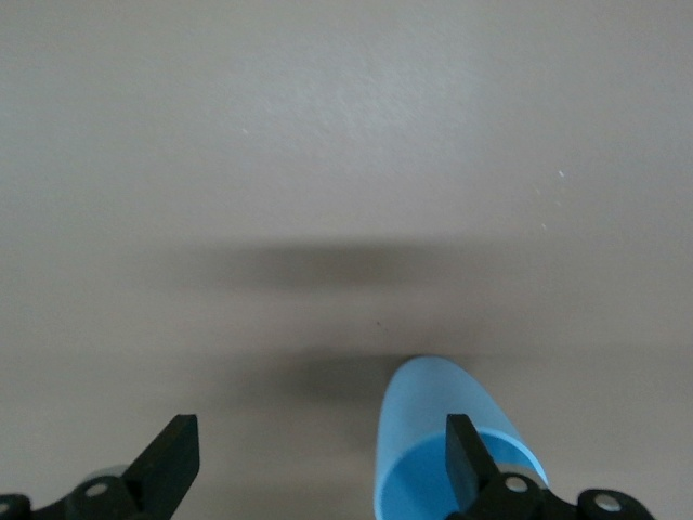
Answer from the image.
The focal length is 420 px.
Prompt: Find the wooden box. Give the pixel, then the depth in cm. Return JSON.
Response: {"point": null, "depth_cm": null}

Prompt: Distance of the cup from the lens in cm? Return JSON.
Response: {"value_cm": 18.2}

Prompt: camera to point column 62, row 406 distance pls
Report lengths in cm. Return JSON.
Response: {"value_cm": 29.5}

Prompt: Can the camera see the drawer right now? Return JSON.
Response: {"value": false}

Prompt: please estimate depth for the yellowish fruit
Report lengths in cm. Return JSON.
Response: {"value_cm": null}

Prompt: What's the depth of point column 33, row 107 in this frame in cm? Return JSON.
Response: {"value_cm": 24.8}

